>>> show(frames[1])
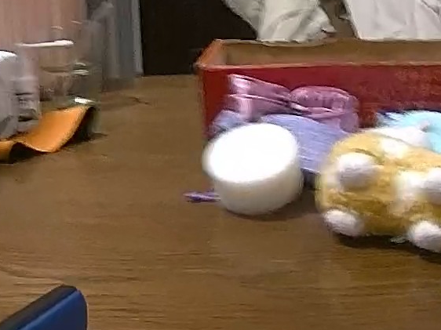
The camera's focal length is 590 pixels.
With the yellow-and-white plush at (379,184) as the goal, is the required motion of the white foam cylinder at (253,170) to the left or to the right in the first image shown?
right

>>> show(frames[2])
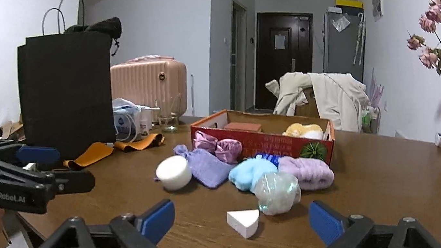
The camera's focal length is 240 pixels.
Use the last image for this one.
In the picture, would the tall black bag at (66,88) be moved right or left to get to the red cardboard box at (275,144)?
right

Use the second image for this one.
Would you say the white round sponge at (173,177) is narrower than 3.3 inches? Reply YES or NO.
YES

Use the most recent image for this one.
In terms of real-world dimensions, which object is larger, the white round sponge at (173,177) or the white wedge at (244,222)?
the white round sponge

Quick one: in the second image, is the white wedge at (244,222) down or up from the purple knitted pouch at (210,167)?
down

